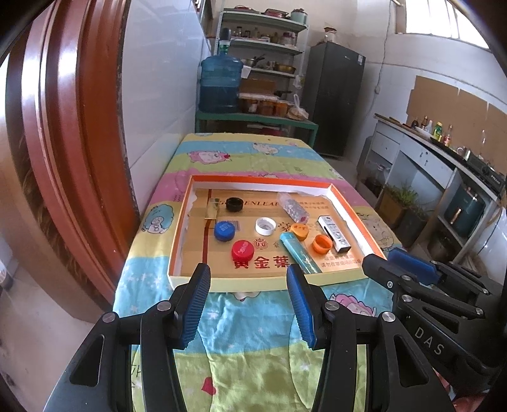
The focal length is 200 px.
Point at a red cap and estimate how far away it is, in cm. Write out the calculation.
Position in the image: (243, 249)
Edge pixels: (231, 251), (254, 251)
Size in the image = 254 - 231 = 23 px
True size ~ 3.0 cm
Depth = focal length * true size / size in the image = 200 * 3.0 / 23 = 26.1 cm
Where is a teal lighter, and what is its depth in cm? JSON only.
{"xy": [299, 251], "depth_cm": 26.2}
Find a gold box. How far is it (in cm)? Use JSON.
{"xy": [213, 208], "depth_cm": 32.1}
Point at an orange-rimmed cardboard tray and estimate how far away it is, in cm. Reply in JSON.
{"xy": [266, 284], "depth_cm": 21.0}
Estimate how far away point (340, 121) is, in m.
2.012
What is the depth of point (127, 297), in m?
0.186
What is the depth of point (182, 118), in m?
0.688
